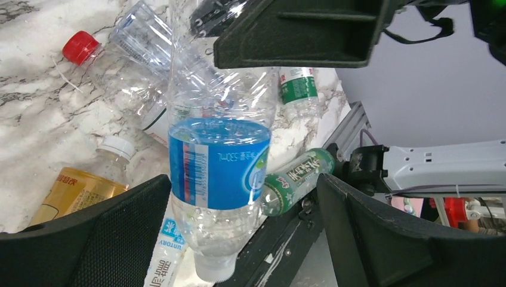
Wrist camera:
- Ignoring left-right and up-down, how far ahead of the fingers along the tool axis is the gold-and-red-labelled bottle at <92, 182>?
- 0.04m
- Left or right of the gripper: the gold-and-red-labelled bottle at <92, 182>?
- Left
